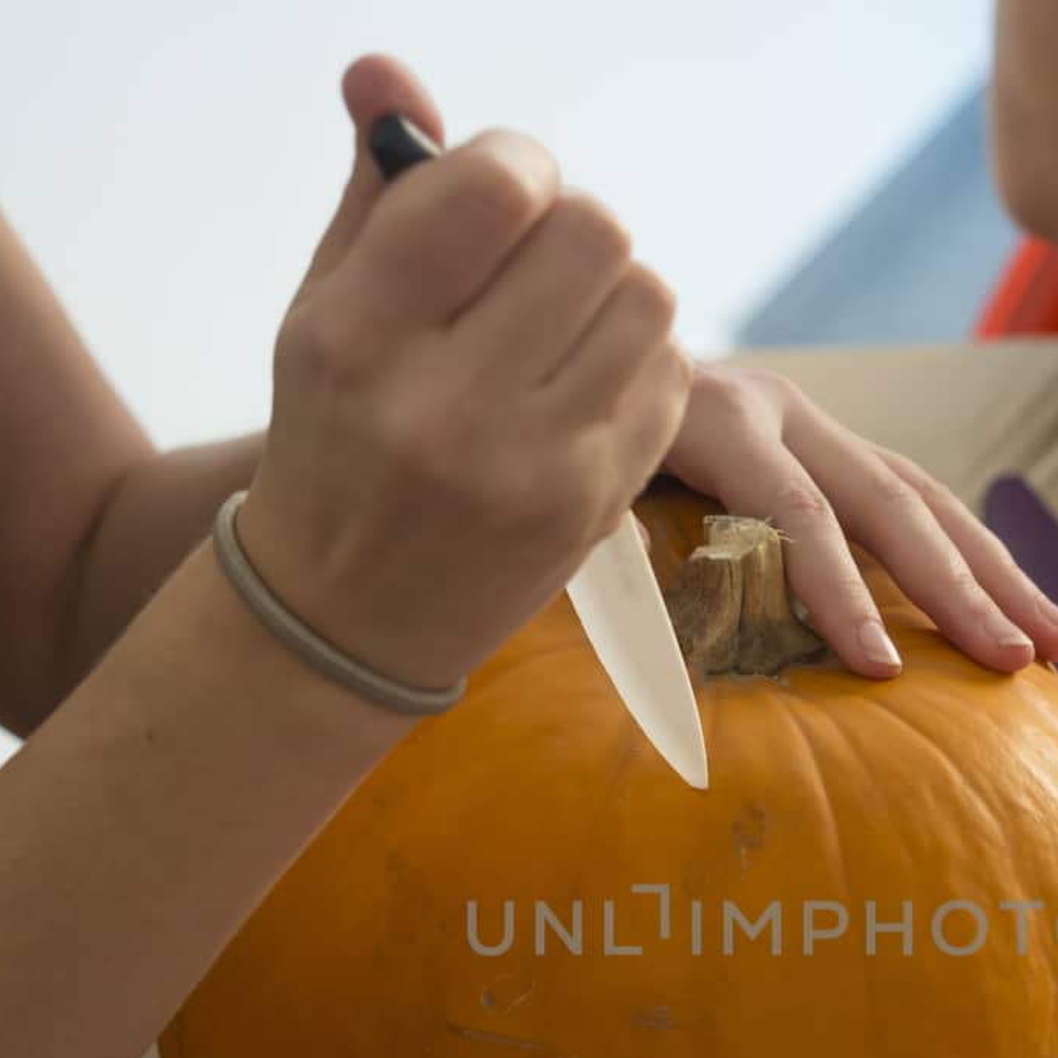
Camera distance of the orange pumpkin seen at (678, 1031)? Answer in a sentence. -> In this image, the depth of the orange pumpkin seen at (678, 1031) is roughly 921mm.
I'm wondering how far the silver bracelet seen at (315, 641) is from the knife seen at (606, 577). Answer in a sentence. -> The distance separating the knife seen at (606, 577) and the silver bracelet seen at (315, 641) is roughly 90mm.
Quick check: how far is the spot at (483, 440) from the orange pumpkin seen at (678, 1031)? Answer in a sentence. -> Going straight from the spot at (483, 440) to the orange pumpkin seen at (678, 1031) covers 185mm.
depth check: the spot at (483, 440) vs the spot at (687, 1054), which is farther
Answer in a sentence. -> Of the spot at (483, 440) and the spot at (687, 1054), the one with the larger depth is the spot at (687, 1054).
